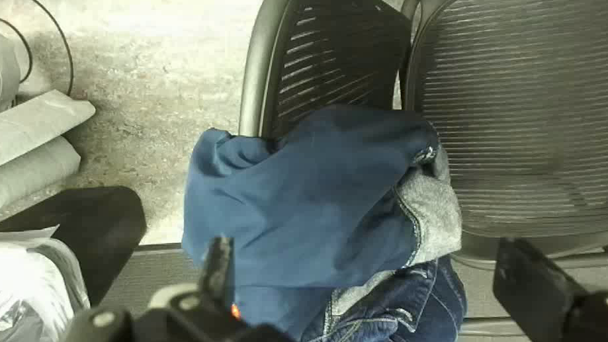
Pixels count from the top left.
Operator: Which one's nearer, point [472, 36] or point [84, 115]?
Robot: point [472, 36]
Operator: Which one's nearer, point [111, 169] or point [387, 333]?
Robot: point [387, 333]
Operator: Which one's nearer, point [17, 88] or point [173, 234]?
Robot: point [17, 88]
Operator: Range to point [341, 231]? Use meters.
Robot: 0.41 meters
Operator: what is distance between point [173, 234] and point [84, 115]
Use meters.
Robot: 0.46 meters
